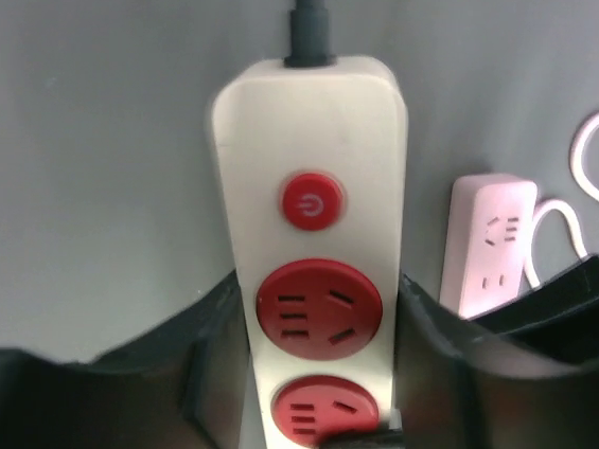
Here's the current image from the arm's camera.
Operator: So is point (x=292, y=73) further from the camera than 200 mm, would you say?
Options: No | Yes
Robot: No
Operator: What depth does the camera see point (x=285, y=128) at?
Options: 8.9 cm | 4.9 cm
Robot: 8.9 cm
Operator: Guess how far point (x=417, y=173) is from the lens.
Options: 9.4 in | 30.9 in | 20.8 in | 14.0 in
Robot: 9.4 in
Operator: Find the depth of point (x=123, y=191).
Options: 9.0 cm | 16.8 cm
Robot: 16.8 cm
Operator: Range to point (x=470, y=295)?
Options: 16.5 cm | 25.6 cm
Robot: 25.6 cm
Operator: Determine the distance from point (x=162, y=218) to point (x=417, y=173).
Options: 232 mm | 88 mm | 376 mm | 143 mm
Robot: 143 mm
